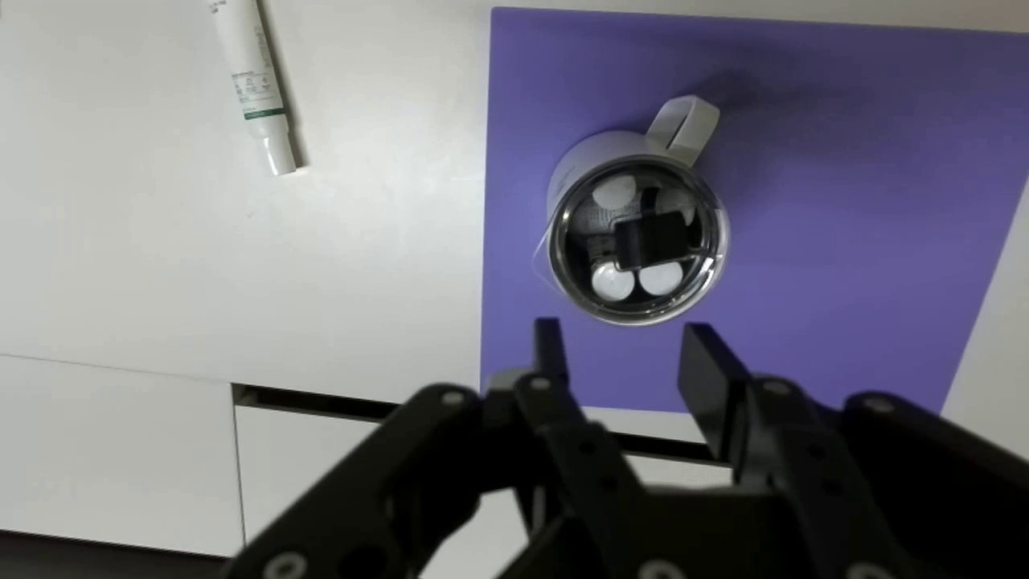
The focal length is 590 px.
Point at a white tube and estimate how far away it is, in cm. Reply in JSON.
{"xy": [273, 125], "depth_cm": 35.0}
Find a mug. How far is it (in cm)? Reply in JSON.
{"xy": [637, 230], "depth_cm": 28.7}
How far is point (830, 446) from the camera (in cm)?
9.8
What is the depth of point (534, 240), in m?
0.385
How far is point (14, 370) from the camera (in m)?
0.444
